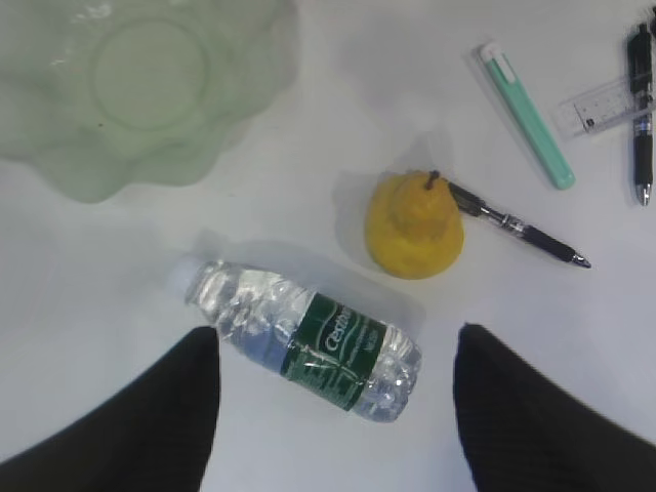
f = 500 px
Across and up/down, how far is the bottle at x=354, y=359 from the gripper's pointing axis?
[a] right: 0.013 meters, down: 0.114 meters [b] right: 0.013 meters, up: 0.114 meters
a
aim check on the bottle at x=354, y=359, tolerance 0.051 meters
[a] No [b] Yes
a
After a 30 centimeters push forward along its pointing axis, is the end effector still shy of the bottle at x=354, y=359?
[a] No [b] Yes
a
